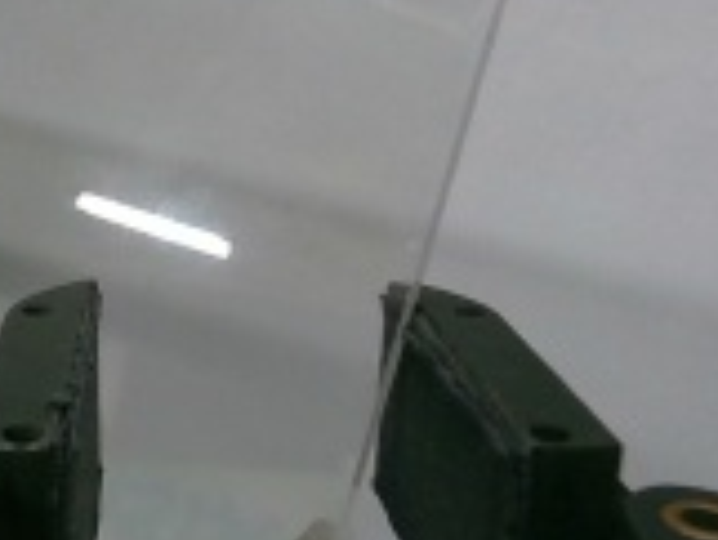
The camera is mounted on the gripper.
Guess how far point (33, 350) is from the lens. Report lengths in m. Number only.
0.090
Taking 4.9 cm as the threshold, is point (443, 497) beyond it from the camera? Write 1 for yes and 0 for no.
1
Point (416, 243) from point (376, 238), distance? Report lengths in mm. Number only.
9
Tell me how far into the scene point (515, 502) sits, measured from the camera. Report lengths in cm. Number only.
7.9
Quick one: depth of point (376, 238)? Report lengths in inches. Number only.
8.6
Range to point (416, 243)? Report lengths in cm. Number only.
21.9
